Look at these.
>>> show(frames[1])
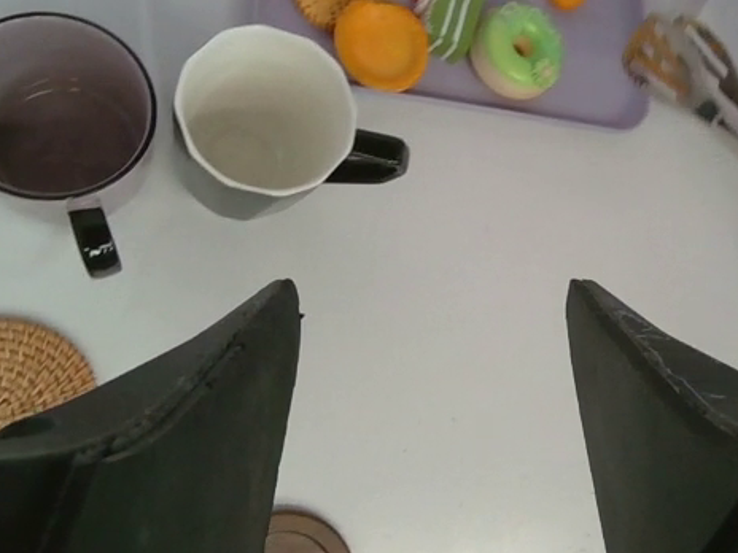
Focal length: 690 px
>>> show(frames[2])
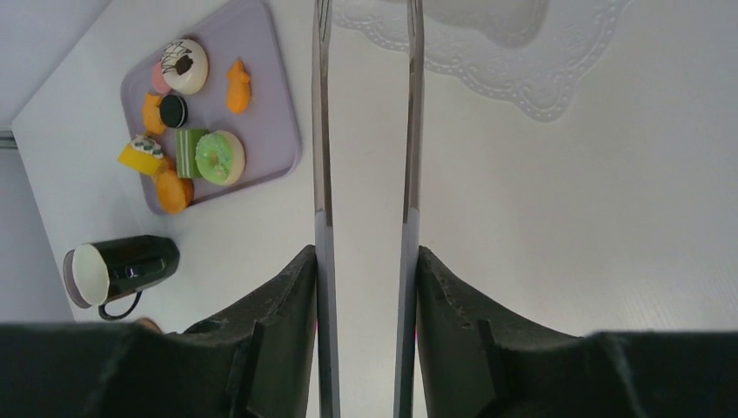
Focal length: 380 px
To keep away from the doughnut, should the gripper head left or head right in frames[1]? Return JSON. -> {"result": "left"}
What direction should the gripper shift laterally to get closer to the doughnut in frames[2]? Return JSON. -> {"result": "left"}
